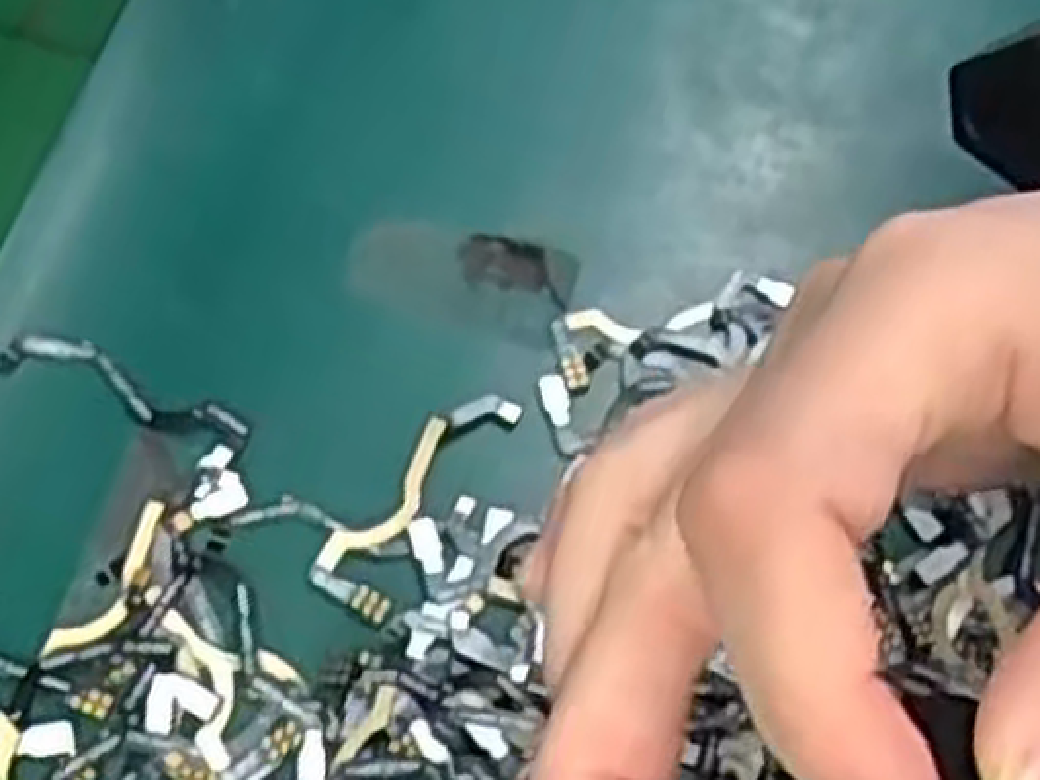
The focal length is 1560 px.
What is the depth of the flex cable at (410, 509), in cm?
31.7
